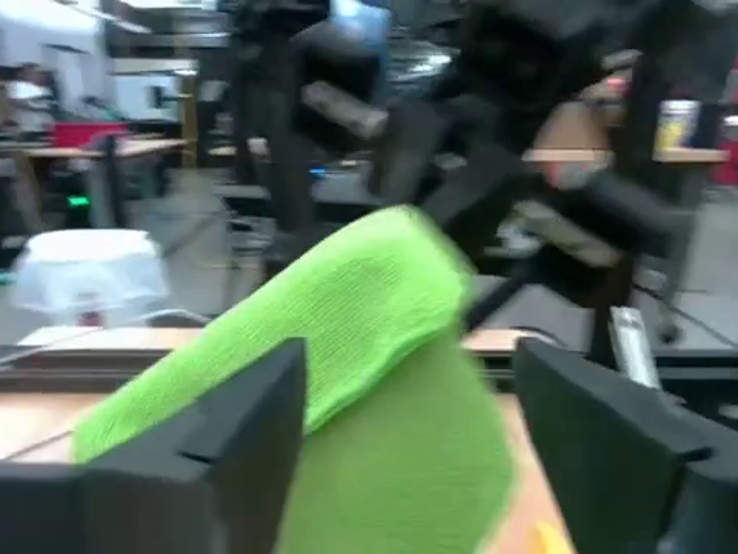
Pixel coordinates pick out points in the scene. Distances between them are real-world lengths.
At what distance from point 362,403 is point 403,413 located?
0.011 meters

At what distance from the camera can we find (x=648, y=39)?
0.780ft

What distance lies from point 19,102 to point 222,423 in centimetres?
540.5

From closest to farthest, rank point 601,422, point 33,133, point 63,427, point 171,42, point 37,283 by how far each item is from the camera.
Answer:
point 601,422 → point 63,427 → point 37,283 → point 33,133 → point 171,42

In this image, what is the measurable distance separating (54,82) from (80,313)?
11.136ft

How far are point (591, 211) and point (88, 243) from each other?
2446 millimetres

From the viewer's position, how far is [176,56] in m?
4.988

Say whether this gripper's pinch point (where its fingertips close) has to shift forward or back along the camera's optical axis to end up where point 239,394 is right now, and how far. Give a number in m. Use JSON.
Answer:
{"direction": "back", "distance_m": 0.031}

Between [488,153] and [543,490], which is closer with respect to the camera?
[488,153]

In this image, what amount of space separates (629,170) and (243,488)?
54.6 centimetres

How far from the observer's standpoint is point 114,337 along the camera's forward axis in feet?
2.242

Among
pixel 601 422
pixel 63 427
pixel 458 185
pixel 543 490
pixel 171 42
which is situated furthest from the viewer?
pixel 171 42

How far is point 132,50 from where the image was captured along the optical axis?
4.856 metres

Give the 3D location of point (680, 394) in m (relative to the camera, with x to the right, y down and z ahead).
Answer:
(0.366, 0.138, 0.583)

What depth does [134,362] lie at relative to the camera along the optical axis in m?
0.609

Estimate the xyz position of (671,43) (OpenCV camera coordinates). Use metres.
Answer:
(0.148, -0.114, 0.245)

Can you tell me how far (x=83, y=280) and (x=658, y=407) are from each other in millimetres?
2567

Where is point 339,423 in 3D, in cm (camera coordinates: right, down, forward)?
(-0.7, 3.6, 12.1)

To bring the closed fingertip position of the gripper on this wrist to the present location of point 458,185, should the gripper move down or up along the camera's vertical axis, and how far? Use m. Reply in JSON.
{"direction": "up", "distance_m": 0.058}

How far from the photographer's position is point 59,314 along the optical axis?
229.9cm

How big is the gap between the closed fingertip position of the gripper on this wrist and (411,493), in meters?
0.038

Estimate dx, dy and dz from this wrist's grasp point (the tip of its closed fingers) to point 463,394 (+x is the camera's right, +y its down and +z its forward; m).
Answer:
(0.014, 0.009, 0.015)

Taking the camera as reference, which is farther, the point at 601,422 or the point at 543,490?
the point at 543,490

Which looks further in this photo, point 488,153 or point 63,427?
point 63,427

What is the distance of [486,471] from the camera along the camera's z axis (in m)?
0.126

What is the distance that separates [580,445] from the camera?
3.22 inches

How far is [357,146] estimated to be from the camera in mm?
251
